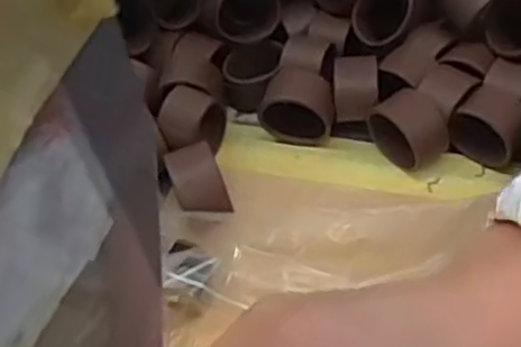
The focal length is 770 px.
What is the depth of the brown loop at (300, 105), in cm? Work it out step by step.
Edges: (295, 66), (295, 143)
Physical span: about 3.2 cm
Span in pixels = 143 - 66 = 77 px
Depth = focal length * physical span / span in pixels = 770 * 3.2 / 77 = 32.0 cm
